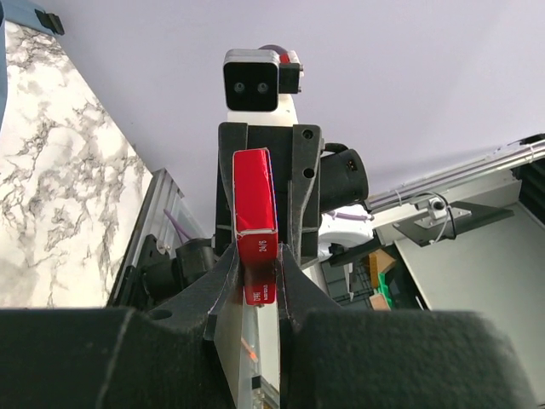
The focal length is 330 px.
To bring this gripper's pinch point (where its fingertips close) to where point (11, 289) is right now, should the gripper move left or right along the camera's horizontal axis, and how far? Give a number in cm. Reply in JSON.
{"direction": "left", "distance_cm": 26.5}

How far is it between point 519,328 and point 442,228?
217.7 centimetres

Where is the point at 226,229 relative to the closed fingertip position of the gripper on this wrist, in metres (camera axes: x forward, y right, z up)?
(0.093, -0.029, 0.004)

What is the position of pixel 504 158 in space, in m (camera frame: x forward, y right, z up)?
(0.822, 0.570, 0.126)

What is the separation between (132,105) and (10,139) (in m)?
0.304

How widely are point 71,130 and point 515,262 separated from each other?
3017 mm

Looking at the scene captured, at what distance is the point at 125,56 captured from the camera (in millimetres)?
616

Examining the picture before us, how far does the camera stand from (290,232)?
0.193 metres

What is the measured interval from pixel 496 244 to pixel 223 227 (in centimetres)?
304.6

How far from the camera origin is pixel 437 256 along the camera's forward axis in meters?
2.769

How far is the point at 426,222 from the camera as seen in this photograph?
839 mm

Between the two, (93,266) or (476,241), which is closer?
(93,266)

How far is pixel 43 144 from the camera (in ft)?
1.475

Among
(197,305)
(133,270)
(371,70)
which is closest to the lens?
(197,305)

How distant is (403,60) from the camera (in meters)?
0.674

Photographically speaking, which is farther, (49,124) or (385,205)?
(385,205)

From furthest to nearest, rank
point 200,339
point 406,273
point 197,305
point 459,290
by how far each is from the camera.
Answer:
point 406,273
point 459,290
point 197,305
point 200,339

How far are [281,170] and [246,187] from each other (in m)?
0.123

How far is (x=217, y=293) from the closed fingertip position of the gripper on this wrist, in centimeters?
6.1

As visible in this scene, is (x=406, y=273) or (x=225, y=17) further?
(x=406, y=273)

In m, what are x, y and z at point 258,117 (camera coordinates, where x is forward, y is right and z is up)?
(0.263, -0.013, 0.072)

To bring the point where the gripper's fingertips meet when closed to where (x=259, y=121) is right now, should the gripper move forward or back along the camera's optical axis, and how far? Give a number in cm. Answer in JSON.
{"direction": "forward", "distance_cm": 11.2}

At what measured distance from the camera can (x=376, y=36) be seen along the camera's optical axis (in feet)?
2.100

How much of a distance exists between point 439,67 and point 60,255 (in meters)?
0.761

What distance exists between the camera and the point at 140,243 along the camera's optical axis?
597 mm

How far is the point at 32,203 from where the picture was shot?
1.315ft

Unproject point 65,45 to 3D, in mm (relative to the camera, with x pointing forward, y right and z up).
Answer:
(582, -369, 287)
